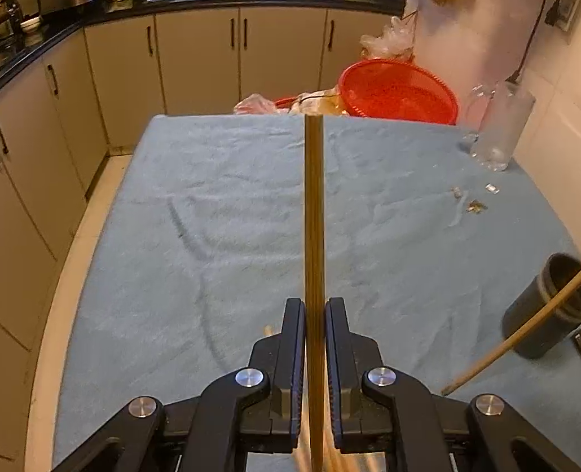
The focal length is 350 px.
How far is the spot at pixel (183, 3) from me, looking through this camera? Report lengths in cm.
115.0 cm

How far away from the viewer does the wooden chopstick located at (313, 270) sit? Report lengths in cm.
10.7 cm

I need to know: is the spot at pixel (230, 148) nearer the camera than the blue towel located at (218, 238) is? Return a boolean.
false

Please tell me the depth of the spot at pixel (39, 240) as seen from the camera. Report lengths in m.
1.017 m

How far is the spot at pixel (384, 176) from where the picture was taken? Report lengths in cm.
50.4 cm

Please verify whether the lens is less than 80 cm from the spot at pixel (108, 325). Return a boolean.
true

